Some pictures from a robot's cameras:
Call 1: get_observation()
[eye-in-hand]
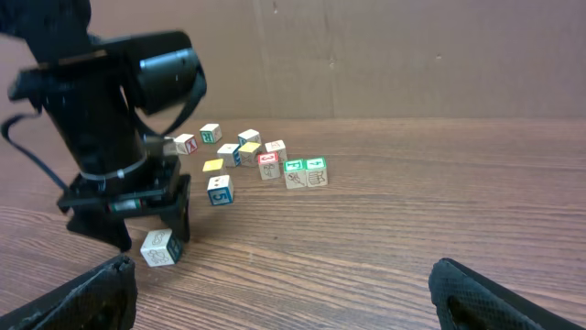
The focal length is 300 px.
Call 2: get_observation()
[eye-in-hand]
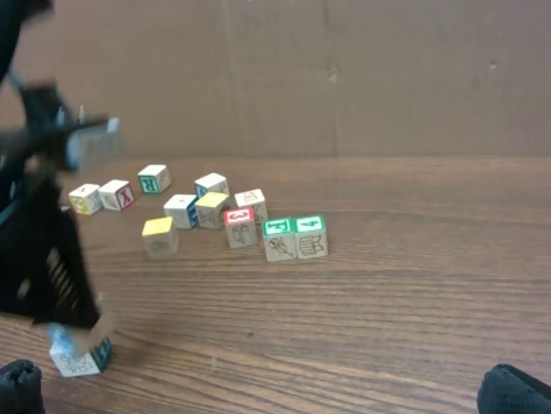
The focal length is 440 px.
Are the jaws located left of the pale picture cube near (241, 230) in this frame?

No.

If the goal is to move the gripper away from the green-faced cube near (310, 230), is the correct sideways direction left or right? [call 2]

Left.

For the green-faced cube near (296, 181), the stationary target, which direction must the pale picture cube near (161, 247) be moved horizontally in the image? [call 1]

Right.

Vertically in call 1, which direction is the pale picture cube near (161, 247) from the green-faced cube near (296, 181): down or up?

Down.

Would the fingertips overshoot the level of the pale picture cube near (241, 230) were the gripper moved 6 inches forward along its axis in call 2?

No.

